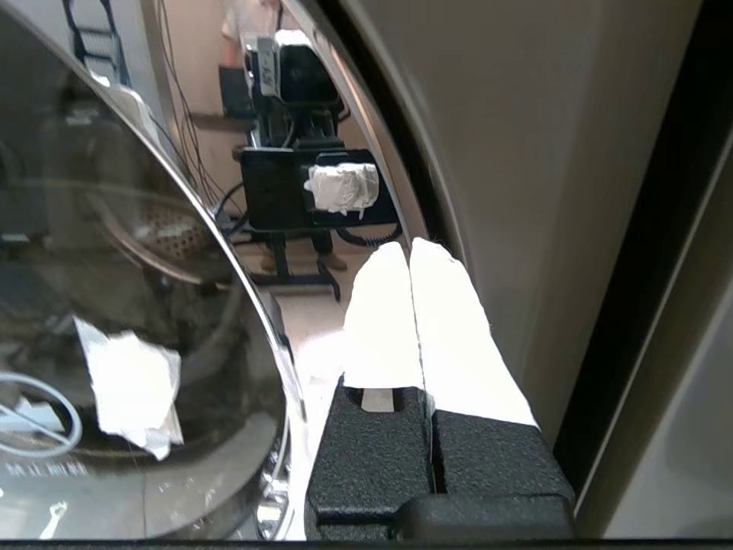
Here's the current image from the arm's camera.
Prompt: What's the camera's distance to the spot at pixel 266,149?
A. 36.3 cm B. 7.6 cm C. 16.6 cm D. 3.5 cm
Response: C

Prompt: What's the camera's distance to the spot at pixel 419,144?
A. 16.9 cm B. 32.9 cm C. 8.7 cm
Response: A

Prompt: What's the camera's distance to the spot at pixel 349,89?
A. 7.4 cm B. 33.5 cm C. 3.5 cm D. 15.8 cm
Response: D

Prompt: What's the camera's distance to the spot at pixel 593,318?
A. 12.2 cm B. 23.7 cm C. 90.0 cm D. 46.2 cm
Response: B

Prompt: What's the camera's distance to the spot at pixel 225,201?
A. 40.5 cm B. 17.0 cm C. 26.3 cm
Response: B

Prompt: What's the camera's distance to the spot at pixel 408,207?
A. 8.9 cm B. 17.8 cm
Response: B

